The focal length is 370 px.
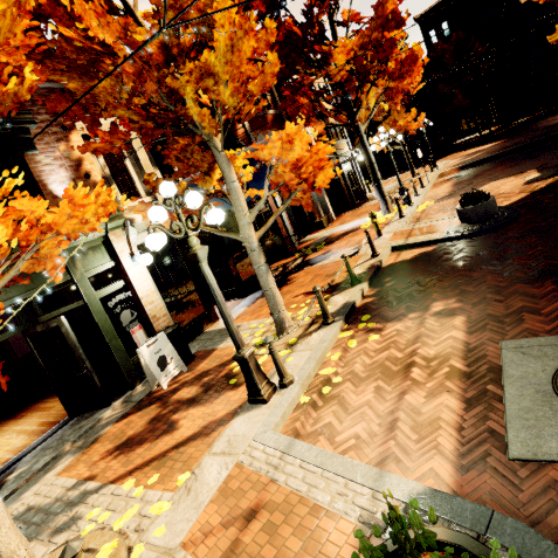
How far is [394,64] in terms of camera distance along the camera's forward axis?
13.5 metres

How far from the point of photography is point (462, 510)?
3.21 meters

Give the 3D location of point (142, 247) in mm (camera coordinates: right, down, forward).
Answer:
(-3564, -876, 9941)

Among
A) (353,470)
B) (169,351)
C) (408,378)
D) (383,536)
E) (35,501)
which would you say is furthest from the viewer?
(169,351)

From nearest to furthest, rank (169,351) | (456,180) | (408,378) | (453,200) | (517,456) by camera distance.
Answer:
(517,456), (408,378), (169,351), (453,200), (456,180)

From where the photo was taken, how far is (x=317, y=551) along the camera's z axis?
350 cm

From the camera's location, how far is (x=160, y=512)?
476 cm

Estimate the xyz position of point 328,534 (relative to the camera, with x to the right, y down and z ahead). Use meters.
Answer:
(0.46, 2.30, 3.61)

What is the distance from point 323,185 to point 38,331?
6573mm

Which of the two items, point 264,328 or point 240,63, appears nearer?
point 240,63

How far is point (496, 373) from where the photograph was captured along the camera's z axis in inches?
185

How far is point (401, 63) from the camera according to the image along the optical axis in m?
13.4

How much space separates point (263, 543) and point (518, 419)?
9.35 ft

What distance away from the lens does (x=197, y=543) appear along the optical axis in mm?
4162

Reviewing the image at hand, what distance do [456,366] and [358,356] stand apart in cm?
172

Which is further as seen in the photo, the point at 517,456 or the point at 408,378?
the point at 408,378

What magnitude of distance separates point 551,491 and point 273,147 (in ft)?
19.3

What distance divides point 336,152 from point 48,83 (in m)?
18.0

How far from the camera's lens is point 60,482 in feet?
21.2

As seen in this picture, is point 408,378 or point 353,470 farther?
point 408,378

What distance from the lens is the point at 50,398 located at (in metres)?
10.9

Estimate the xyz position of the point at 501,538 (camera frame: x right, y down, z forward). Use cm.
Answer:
(167, 192, 290)

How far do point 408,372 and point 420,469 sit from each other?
1718 mm
